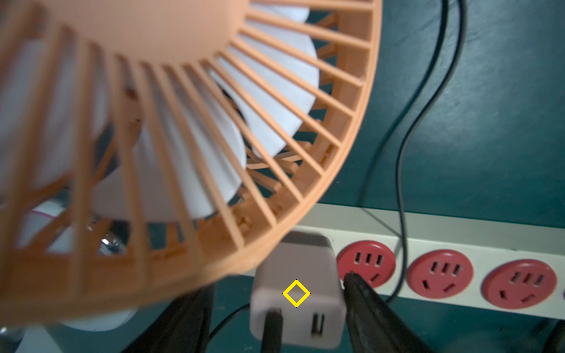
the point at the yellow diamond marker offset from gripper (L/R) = Right: 0.007 meters
